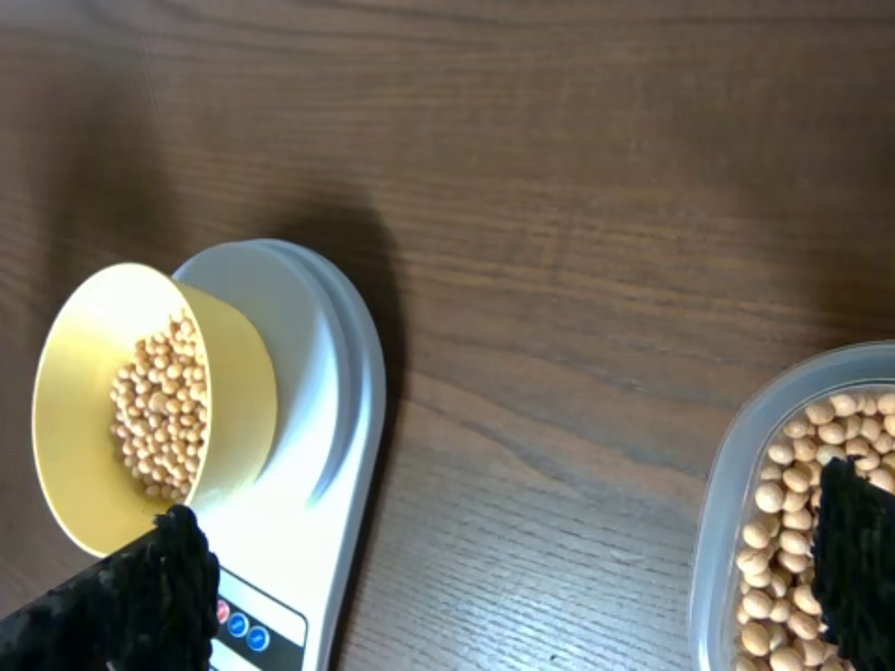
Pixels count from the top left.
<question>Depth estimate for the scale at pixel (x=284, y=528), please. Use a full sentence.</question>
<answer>Along the camera's viewing axis, the scale is 10.9 inches out.</answer>
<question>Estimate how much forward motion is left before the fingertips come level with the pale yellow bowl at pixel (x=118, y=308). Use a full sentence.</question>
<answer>The approach-axis offset between the TCP and the pale yellow bowl at pixel (x=118, y=308) is 6.9 inches.</answer>
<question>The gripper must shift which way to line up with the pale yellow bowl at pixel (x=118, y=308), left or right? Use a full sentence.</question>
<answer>In the photo, the pale yellow bowl at pixel (x=118, y=308) is found to the left of the gripper.</answer>
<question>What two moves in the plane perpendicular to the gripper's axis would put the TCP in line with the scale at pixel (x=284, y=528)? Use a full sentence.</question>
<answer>To line the gripper up with the scale at pixel (x=284, y=528) in its own frame, it should move 3.8 inches to the left and 5.0 inches down.</answer>
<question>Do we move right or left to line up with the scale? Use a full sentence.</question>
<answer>For alignment with the scale, the direction of travel is left.</answer>
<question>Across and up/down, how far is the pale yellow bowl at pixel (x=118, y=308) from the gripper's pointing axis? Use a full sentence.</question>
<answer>Aligning the claw with the pale yellow bowl at pixel (x=118, y=308) in the end effector's frame takes 6.6 inches to the left and 1.2 inches down.</answer>
